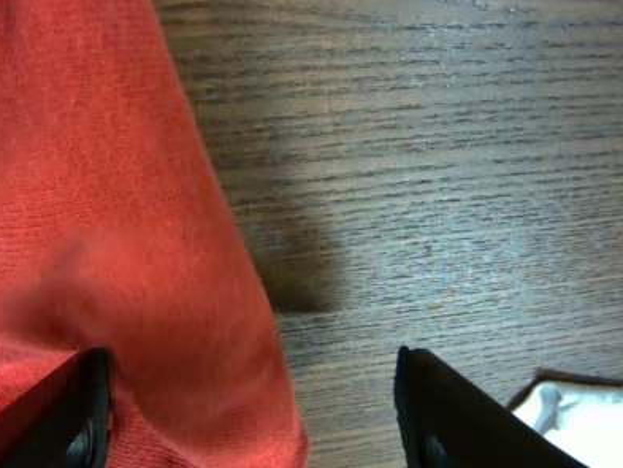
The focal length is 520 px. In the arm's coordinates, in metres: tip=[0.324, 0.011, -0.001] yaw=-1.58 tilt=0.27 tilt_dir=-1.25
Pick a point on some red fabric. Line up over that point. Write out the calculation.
Red fabric: pixel (0, 232)
Where the gripper would land: (255, 348)
Error right in the image ≈ -0.042 m
Error up in the image ≈ 0.029 m
Image right, in the arm's axes = (cos(yaw), sin(yaw)) = (cos(-1.58), sin(-1.58)) = (-0.009, -1.000)
Image up, in the arm's axes = (-sin(yaw), cos(yaw)) = (1.000, -0.009)
Move = error right × image right + error up × image up = -0.042 × (-0.009, -1.000) + 0.029 × (1.000, -0.009) = (0.029, 0.042) m
Goal = tip + move = (0.324, 0.011) + (0.029, 0.042) = (0.353, 0.053) m
Distance to move = √(0.029² + 0.042²) = 0.051 m
Lined up before the move (within 0.02 m)? 0.051 ≥ 0.02, so no
